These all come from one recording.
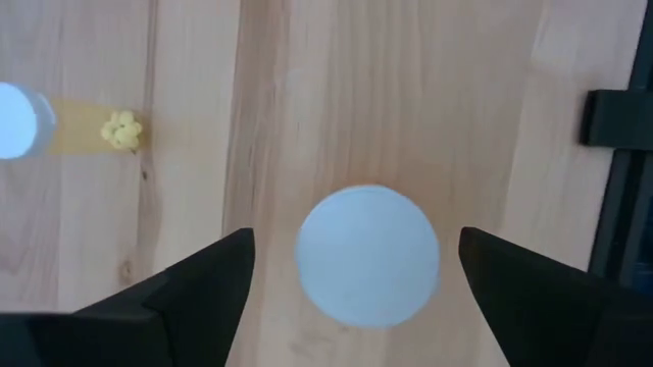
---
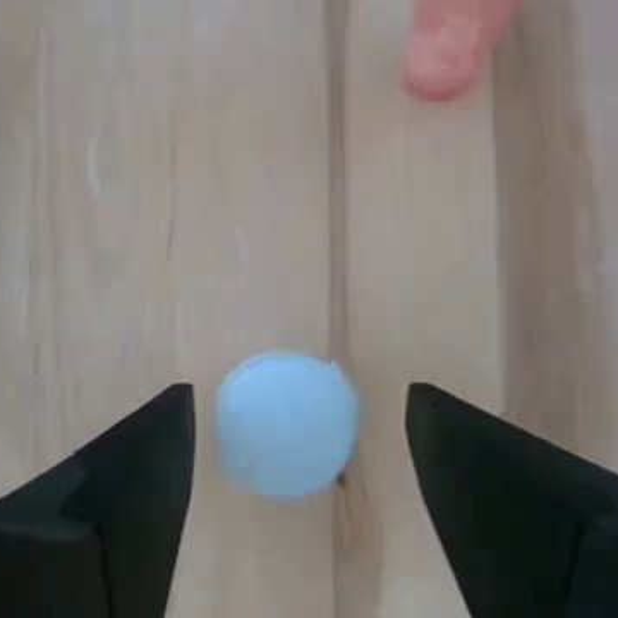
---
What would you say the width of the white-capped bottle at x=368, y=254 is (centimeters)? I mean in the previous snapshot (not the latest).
4.4 cm
